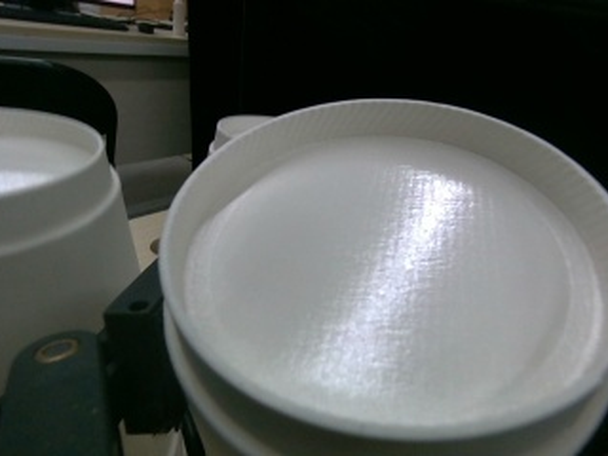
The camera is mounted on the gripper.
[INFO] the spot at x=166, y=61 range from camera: 166.1 cm
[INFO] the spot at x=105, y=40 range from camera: 146.0 cm
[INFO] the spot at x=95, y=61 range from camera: 148.0 cm
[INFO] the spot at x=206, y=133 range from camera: 153.1 cm
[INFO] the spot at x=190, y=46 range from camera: 137.4 cm
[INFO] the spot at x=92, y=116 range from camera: 92.2 cm
